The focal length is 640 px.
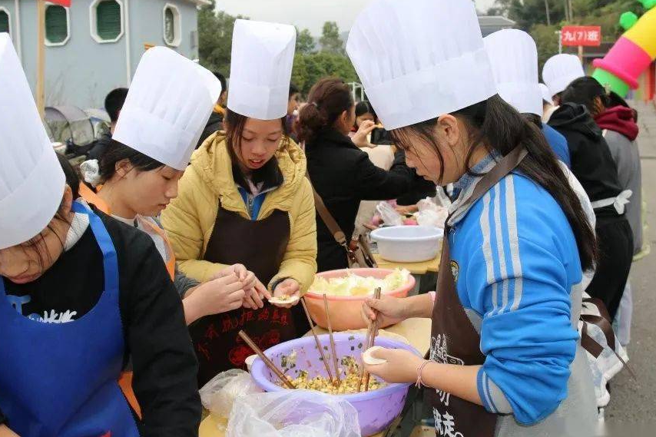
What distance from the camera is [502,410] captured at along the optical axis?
4.50 feet

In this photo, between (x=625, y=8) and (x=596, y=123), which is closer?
(x=596, y=123)

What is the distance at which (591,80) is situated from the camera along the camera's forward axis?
14.7 ft

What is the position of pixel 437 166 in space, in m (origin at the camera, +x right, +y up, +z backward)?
(0.25, 0.12, -1.45)

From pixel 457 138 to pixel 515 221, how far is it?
0.25 m

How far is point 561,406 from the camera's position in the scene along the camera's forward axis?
4.91 ft

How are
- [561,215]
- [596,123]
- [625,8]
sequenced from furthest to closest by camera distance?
[625,8]
[596,123]
[561,215]

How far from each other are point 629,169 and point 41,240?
13.3 feet

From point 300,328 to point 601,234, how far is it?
2247 millimetres

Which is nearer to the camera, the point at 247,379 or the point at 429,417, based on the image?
the point at 247,379

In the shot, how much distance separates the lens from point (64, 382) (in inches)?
49.9

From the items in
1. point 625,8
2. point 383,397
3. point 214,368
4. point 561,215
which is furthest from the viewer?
point 625,8

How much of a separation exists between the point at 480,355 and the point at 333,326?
3.67 feet

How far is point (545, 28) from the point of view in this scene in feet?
149

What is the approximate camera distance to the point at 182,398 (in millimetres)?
1322

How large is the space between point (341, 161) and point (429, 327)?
132 centimetres

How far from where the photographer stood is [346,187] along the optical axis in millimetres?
3657

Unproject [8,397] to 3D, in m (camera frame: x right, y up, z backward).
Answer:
(-0.64, -0.36, -1.28)

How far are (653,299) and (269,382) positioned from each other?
5441mm

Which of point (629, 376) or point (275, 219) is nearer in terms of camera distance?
point (275, 219)

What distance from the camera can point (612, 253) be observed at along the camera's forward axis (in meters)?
4.01

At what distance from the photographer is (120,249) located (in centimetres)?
130

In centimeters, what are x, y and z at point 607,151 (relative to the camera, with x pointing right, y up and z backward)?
(174, 42, -400)
